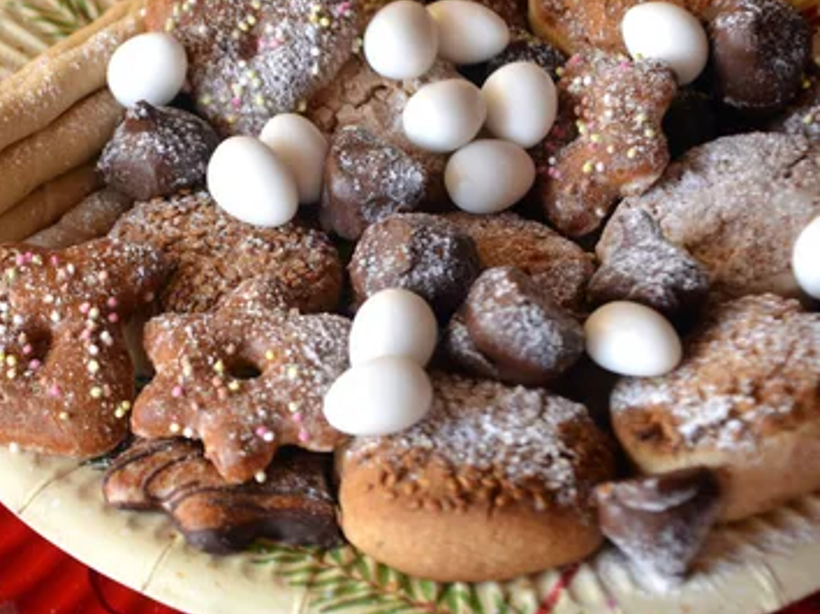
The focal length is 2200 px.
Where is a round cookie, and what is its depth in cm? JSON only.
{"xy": [478, 485], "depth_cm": 40.6}
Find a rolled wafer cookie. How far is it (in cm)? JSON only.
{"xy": [10, 112], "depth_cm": 47.3}
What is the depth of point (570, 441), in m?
0.41
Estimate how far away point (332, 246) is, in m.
0.46
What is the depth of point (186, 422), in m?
0.43
